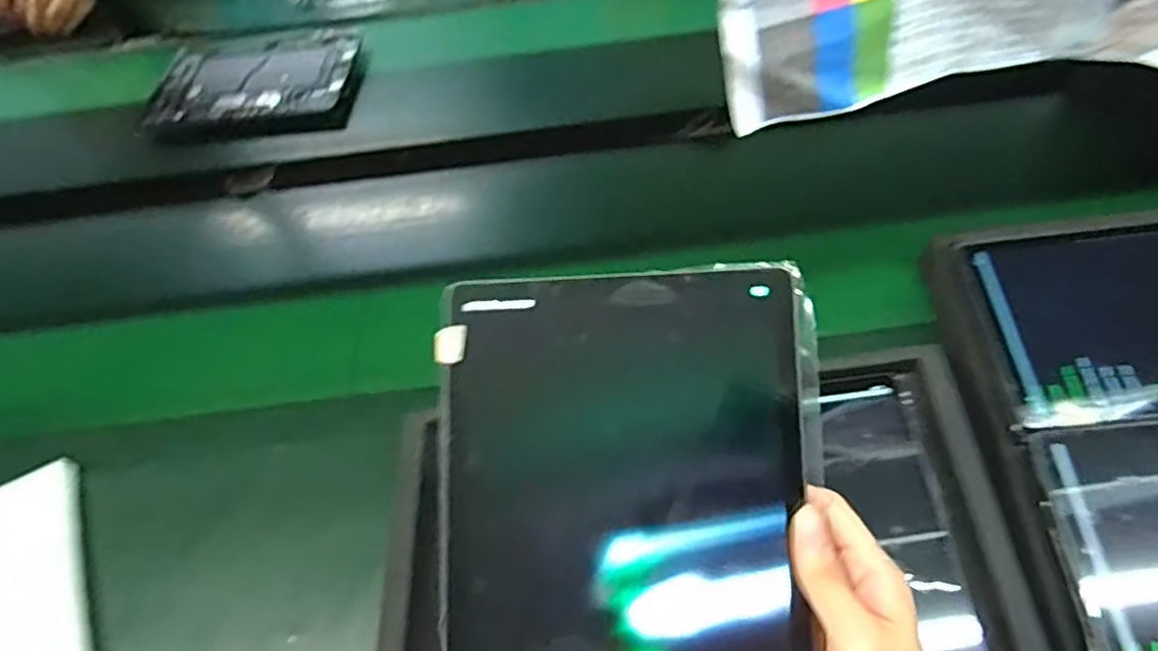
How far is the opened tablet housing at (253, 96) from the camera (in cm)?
93.7
